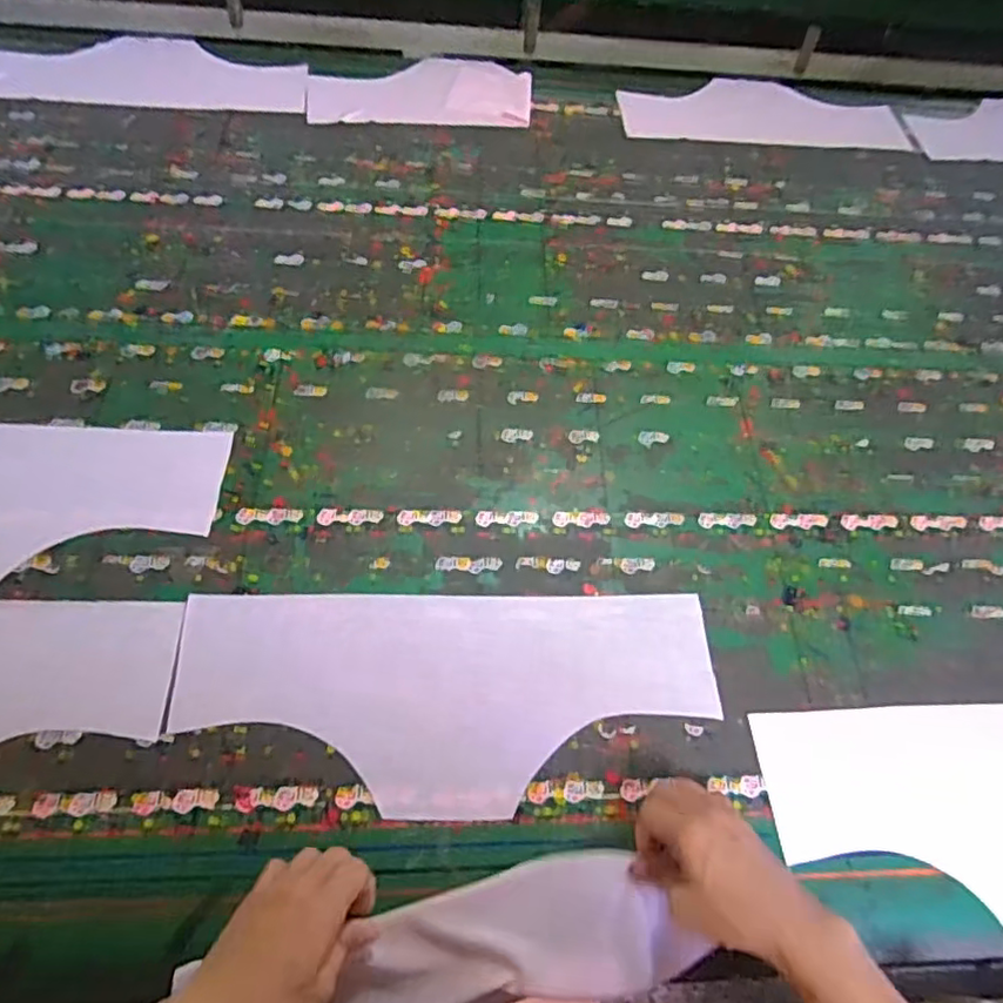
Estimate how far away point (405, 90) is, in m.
1.036
